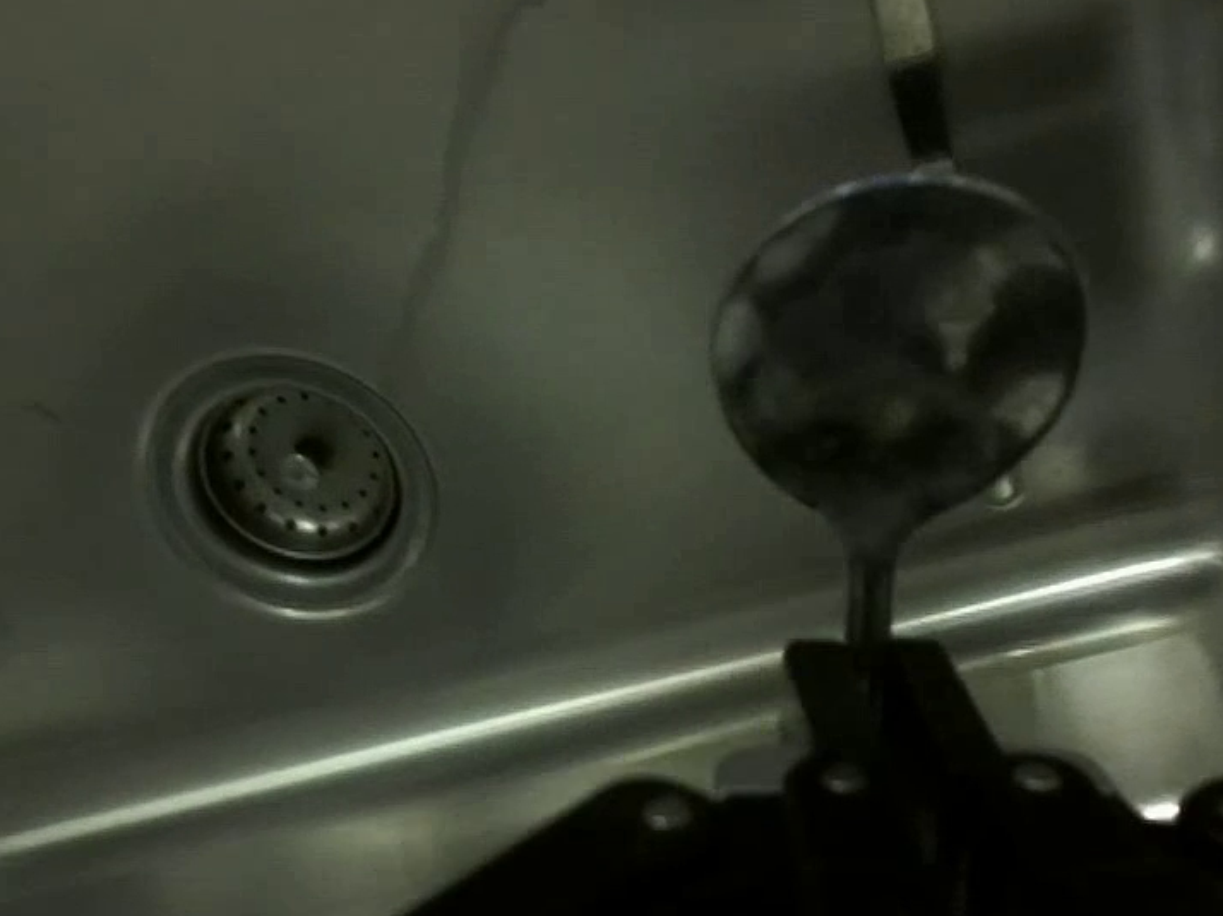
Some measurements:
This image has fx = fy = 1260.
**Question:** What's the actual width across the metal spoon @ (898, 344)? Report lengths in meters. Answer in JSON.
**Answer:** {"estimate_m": 0.042}

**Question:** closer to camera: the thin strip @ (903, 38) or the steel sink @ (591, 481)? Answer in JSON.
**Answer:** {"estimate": "thin strip"}

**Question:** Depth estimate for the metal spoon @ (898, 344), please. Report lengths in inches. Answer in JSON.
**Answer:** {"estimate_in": 6.1}

